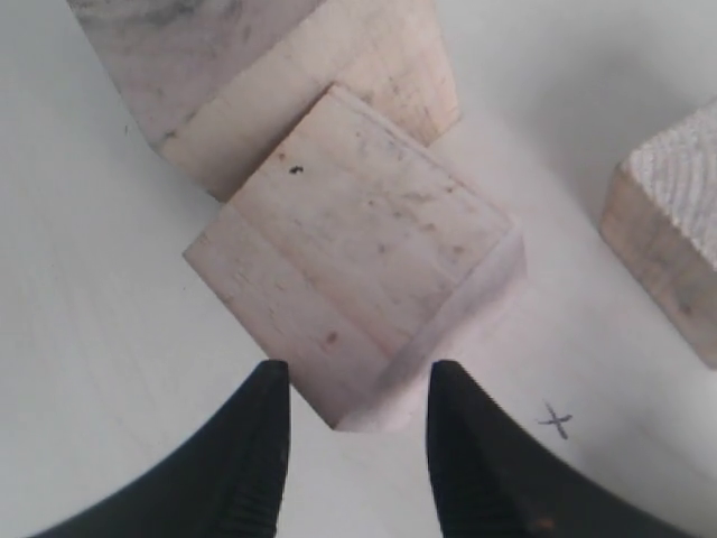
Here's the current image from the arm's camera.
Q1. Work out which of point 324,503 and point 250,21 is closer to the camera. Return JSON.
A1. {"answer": "point 250,21"}

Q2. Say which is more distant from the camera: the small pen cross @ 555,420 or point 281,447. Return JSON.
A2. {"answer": "small pen cross @ 555,420"}

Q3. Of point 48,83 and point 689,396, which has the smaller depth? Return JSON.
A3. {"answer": "point 689,396"}

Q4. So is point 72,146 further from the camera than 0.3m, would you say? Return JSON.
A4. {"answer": false}

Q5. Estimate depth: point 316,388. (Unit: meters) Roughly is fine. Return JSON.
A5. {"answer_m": 0.12}

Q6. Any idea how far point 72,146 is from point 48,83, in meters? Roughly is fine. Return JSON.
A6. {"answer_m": 0.04}

